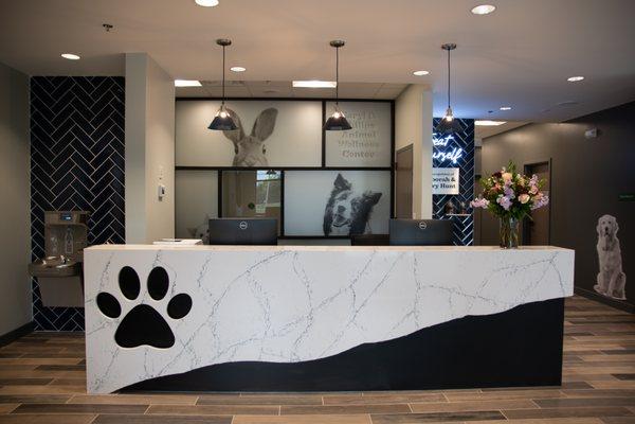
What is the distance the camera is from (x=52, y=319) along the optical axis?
532 cm

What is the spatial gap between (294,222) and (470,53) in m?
3.54

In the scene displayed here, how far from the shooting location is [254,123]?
6984mm

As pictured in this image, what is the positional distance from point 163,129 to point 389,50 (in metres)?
2.46

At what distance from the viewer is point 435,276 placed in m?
3.51

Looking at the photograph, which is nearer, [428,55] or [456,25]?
[456,25]

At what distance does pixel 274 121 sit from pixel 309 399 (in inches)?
174

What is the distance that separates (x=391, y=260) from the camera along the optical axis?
3482 millimetres

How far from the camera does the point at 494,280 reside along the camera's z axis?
3.55 m

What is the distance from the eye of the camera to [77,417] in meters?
3.19

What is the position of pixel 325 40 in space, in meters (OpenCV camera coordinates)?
(0.07, -1.42, 4.10)

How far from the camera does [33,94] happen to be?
5277 mm

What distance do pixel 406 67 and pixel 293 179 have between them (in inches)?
106

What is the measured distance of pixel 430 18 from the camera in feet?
11.8

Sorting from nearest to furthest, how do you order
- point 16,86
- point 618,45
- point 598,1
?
point 598,1 < point 618,45 < point 16,86

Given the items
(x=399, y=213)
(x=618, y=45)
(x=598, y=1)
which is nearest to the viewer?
(x=598, y=1)

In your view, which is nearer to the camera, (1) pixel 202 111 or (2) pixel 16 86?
(2) pixel 16 86

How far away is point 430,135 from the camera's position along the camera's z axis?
569 cm

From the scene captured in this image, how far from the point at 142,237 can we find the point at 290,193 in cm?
282

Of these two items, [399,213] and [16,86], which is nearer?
[16,86]

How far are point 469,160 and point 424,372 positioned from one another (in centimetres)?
514

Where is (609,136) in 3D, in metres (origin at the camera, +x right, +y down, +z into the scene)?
(4.03, -1.04, 6.82)

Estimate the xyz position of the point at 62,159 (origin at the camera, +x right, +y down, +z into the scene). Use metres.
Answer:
(-2.71, -0.56, 5.27)
